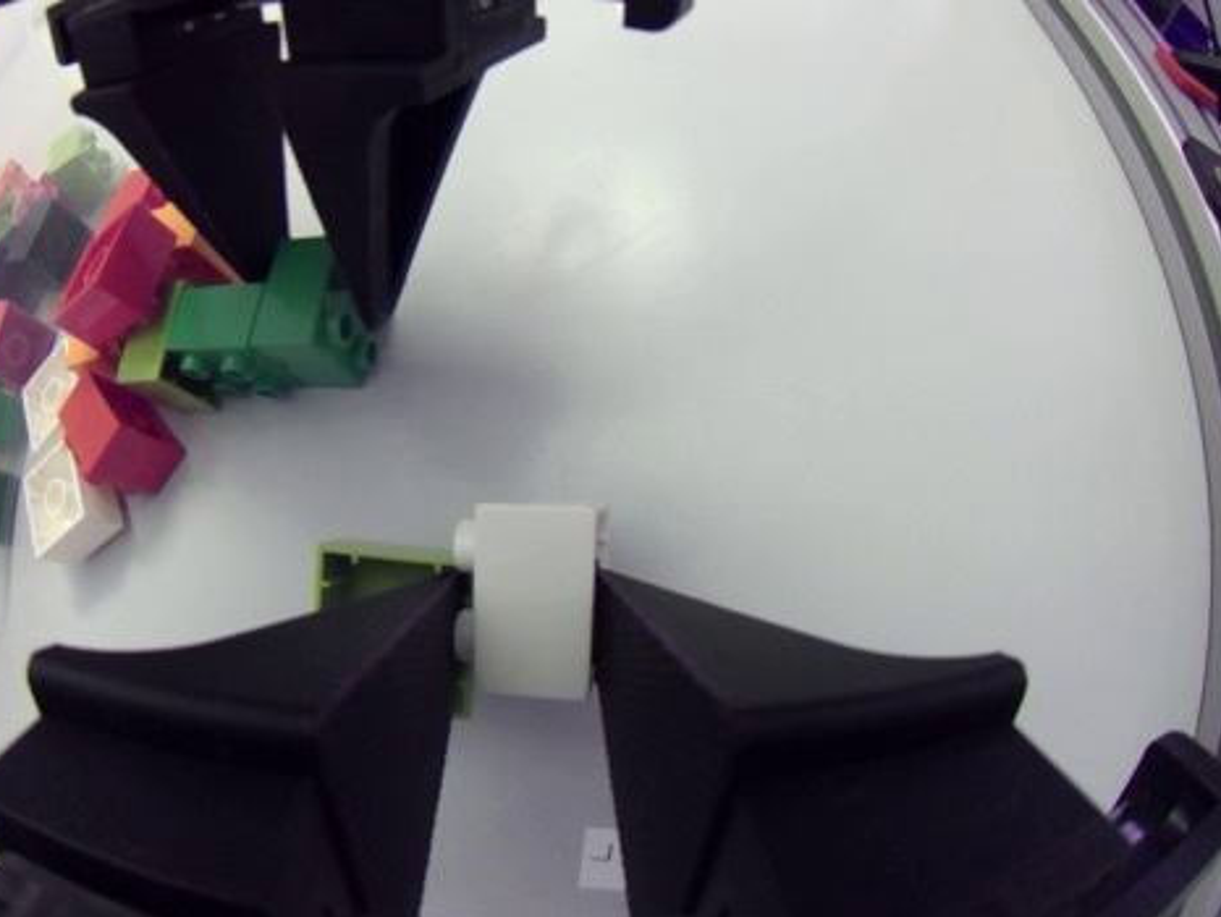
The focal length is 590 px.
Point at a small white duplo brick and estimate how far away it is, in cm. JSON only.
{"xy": [530, 546], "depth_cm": 9.0}
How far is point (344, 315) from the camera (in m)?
0.142
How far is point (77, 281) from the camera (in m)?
0.140
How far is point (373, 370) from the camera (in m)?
0.163
